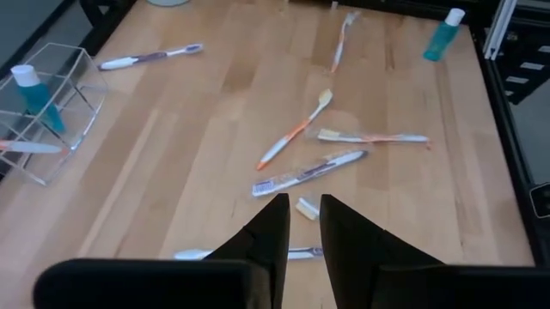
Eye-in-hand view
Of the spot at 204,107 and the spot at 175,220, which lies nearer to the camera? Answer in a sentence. Comparing how far the spot at 204,107 and the spot at 175,220 are from the camera, the nearer is the spot at 175,220.
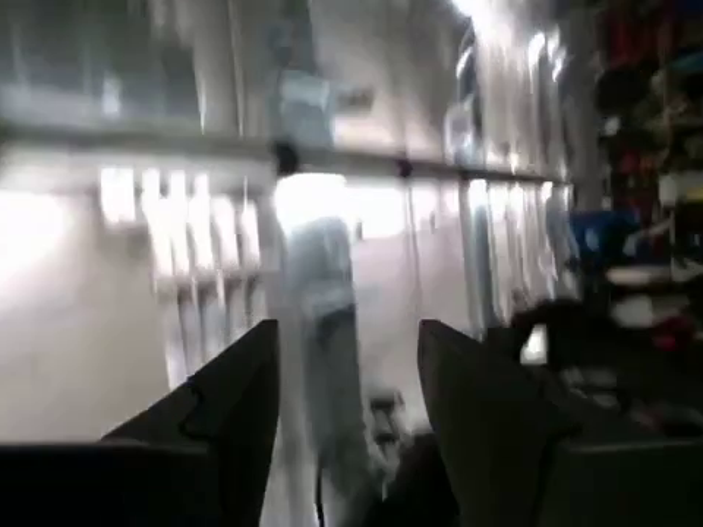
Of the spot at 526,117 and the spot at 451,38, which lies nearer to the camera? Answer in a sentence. Comparing how far the spot at 526,117 and the spot at 451,38 are from the camera, the nearer is the spot at 451,38.
